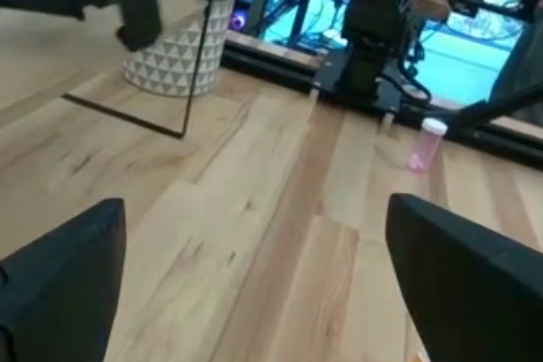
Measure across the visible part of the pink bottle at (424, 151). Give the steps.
Physical size ≈ 6.4 cm
Edge pixels: (418, 170), (437, 120)
Size in pixels = √((437 - 418)² + (170 - 120)²) = 53 px
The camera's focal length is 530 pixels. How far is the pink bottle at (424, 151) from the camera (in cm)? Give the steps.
Depth = focal length · physical size / size in pixels = 530 · 6.4 / 53 = 64.0 cm
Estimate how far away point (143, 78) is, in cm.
65.6
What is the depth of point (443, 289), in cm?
8.5
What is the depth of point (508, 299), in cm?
6.9
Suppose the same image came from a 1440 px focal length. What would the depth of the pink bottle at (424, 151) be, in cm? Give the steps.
Depth = focal length · physical size / size in pixels = 1440 · 6.4 / 53 = 173.9 cm
